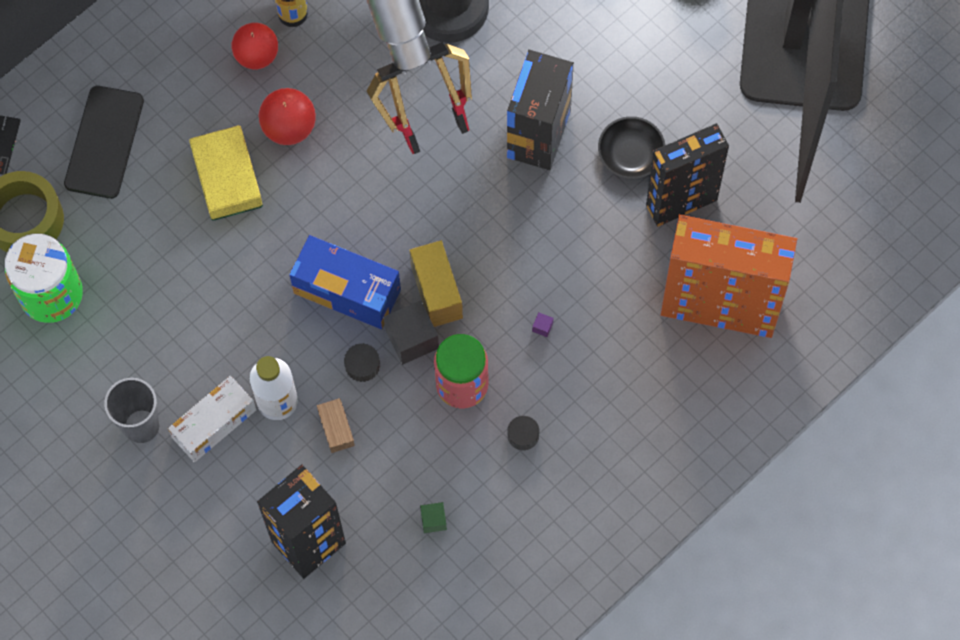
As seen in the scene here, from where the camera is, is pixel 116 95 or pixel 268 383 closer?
pixel 268 383

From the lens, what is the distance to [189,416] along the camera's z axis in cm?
326.2

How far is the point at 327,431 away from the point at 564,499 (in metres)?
0.33

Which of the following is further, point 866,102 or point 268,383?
point 866,102

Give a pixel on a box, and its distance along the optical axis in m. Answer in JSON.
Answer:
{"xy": [539, 109], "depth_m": 3.279}

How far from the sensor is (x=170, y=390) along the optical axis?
3322mm

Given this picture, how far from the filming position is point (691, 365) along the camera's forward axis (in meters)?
3.33

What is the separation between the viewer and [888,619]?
12.888ft

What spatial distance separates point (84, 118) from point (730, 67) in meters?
0.90

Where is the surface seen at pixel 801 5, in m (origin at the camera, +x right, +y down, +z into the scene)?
(0.432, -0.423, 3.342)

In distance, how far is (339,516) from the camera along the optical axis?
122.78 inches

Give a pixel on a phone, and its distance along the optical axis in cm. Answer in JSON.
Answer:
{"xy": [104, 142], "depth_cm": 343.4}

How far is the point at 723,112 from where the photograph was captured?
3.45m

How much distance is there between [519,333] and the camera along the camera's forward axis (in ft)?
10.97

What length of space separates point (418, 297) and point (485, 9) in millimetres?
427

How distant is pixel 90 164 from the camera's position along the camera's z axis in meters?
3.42

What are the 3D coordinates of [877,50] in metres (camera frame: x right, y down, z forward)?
(0.556, -0.377, 3.477)

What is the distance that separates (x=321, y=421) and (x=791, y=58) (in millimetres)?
833
